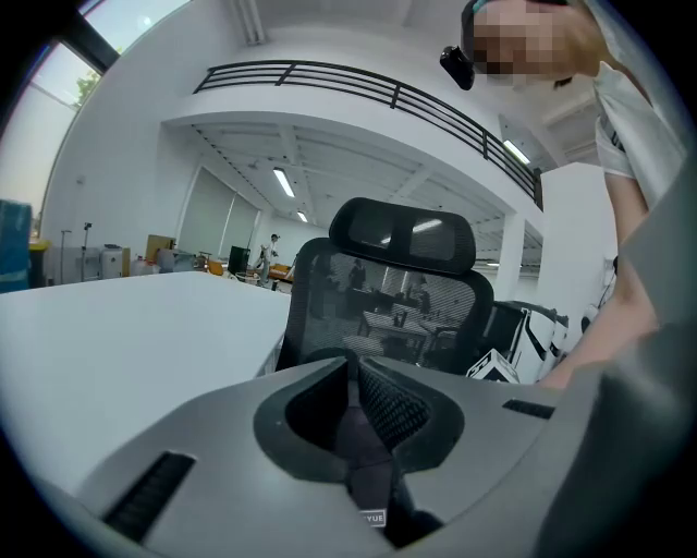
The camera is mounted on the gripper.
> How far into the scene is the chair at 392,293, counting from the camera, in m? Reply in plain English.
Depth: 0.41 metres.
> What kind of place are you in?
A large indoor room with an upper level, like an office or workshop.
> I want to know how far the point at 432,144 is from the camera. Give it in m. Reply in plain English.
Looks like 1.39 metres.
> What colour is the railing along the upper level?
The railing is black.
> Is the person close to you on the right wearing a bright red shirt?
No, the person's shirt is a pale, whitish colour.
